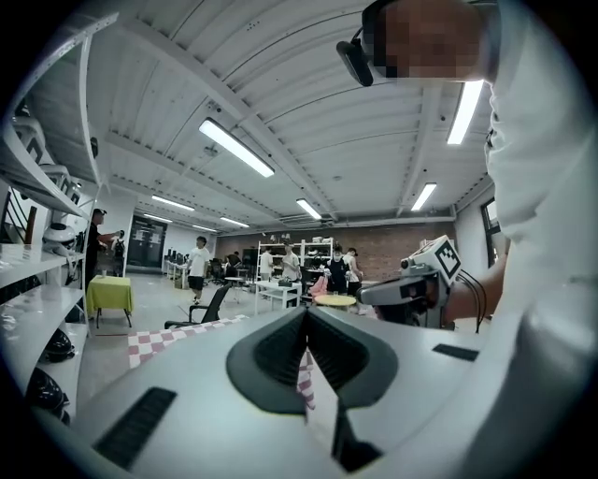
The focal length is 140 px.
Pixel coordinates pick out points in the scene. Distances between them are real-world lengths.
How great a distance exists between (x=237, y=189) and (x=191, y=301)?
3.188 metres

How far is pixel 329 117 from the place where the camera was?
1.395 m

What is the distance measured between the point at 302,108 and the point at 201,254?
338.5 cm

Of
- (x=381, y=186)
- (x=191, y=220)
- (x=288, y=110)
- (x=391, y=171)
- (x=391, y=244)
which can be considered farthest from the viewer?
(x=191, y=220)

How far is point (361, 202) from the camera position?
3683 millimetres

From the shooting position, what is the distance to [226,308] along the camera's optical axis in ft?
9.952

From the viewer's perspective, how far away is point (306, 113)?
1.364 meters

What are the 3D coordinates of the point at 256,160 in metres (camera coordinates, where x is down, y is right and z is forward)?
(-1.077, -0.608, 1.753)

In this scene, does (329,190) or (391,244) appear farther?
(391,244)

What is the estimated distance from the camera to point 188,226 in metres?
5.060

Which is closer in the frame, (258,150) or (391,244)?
(258,150)

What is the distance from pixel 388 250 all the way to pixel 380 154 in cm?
303.1

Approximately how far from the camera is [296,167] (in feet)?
7.320

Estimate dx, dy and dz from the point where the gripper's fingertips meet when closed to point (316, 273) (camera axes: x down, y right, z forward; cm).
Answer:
(111.4, 51.2, 449.0)

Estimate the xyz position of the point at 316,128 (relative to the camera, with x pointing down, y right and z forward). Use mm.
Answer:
(-1455, 206, 1585)

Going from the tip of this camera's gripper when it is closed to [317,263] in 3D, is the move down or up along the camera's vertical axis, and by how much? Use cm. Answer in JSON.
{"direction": "down", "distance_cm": 75.7}

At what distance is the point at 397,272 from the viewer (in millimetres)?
3745

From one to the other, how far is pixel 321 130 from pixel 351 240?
11.439 ft

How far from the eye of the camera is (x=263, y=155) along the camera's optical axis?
2128 mm

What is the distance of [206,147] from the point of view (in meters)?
1.400

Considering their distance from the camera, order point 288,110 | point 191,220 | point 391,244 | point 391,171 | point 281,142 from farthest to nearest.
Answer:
point 191,220 → point 391,244 → point 391,171 → point 281,142 → point 288,110

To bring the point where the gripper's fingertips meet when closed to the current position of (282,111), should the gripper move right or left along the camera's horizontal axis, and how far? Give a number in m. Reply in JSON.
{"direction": "left", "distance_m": 0.223}

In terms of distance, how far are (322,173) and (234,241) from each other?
4.434 meters

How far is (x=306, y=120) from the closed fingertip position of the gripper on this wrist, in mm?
2046

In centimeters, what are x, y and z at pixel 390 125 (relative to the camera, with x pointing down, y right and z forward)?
(-145.0, 114.7, 134.1)

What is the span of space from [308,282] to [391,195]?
348.8cm

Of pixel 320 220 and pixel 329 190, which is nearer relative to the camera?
pixel 329 190
